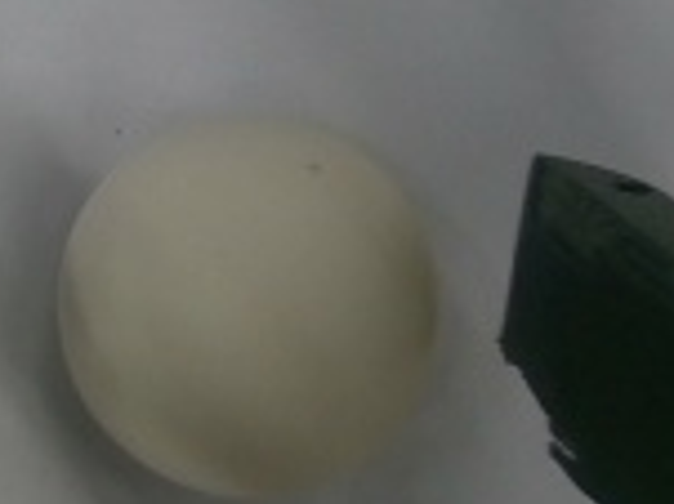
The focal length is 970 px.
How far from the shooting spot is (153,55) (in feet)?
0.390

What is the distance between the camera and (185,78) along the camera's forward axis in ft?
0.394

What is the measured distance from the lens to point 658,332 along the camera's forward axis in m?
0.081

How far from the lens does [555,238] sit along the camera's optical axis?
96mm

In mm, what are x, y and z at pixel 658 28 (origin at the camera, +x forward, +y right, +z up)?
(136, 41, 30)

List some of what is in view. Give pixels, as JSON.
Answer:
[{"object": "white ball", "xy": [247, 305]}]

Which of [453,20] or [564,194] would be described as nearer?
[564,194]

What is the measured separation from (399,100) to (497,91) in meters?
0.013

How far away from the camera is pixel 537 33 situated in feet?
0.432

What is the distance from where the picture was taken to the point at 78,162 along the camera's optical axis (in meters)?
0.118

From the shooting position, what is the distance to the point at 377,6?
126mm

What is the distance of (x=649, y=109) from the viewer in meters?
0.137

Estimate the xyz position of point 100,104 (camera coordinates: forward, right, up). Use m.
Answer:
(0.118, -0.029, 0.018)

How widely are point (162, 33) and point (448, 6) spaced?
37 mm

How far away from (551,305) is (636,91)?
0.166 ft

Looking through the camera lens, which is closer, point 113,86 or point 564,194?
point 564,194

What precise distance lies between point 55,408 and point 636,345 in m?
0.070
